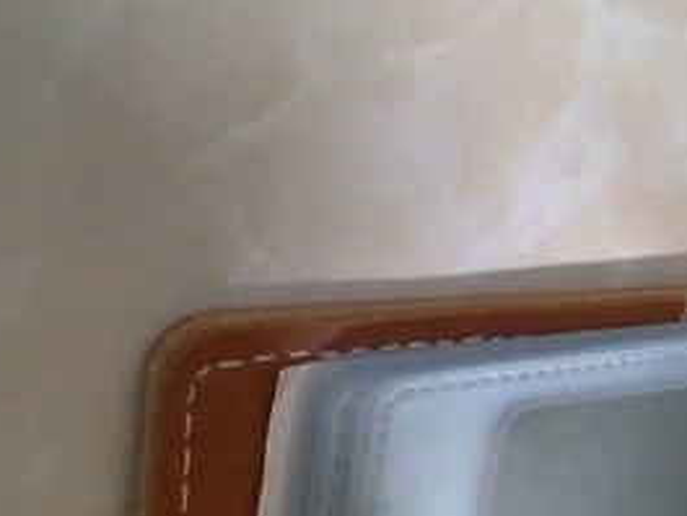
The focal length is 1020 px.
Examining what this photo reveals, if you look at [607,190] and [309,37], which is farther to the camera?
[607,190]

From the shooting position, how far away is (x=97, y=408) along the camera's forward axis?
7.6 centimetres

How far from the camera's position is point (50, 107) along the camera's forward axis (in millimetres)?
67

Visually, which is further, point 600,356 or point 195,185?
point 600,356

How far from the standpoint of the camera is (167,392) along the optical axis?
0.076 m

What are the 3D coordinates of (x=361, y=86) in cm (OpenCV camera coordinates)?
(0.1, -1.3, 7.9)

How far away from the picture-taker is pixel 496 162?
0.292 ft

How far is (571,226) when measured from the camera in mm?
97

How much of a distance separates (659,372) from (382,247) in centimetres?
3.5

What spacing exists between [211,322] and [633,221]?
4.7 cm

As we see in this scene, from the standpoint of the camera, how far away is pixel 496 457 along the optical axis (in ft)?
0.306

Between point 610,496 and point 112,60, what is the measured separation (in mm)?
69

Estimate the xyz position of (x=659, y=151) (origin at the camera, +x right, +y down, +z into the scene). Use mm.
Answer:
(31, -10, 100)

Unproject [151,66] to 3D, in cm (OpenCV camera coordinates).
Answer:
(-1.3, -1.3, 7.0)

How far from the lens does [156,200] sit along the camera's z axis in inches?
2.88

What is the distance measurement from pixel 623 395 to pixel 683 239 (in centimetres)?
1.9

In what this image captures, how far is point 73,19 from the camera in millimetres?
66

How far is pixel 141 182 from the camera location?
72 mm

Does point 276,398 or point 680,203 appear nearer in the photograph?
point 276,398

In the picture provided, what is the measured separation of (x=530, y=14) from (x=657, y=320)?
38 millimetres
